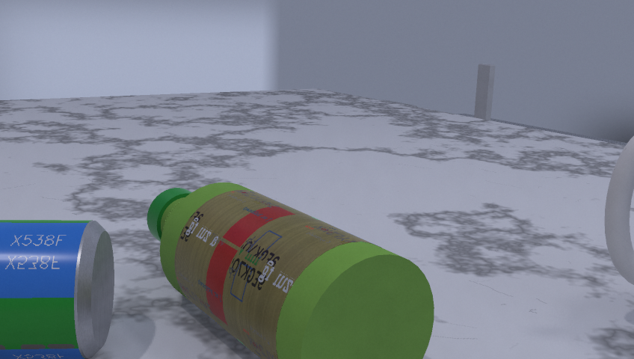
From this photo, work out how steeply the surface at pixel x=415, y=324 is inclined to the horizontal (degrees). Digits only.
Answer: 90
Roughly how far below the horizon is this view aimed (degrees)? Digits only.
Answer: 13
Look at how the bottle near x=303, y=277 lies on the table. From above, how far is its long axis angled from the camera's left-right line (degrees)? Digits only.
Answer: 56
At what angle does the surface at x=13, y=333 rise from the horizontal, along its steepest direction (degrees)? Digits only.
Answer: 75
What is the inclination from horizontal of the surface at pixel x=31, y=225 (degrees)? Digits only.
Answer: 4
